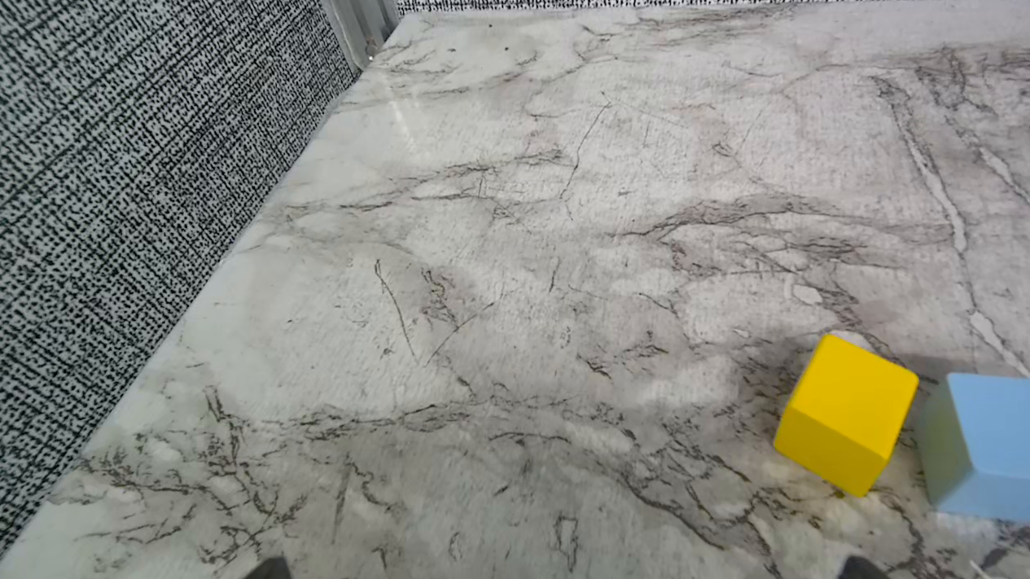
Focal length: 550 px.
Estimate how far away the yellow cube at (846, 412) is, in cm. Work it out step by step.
Actual size ≈ 4.0 cm
Edges: (817, 474), (875, 354)
Size in pixels = √((875 - 817)² + (474 - 354)²) = 133 px
Depth = focal length × actual size / size in pixels = 550 × 4.0 / 133 = 16.5 cm
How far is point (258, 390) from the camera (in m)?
0.23
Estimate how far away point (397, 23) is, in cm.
44.0
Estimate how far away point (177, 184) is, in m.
0.30
